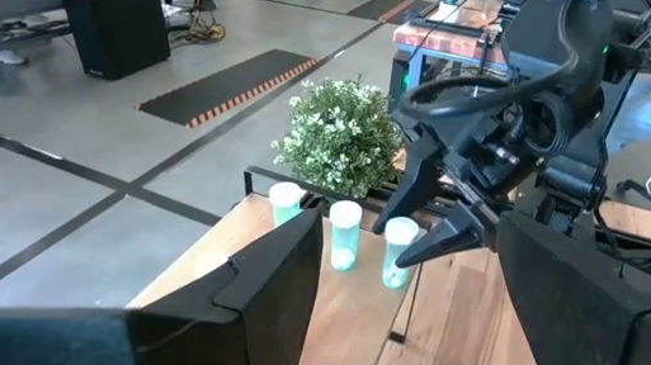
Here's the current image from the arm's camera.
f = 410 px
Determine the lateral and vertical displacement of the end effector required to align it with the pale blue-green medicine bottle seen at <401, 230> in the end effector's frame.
right: 0.006 m and down: 0.115 m
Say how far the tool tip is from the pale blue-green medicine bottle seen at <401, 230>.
0.232 m
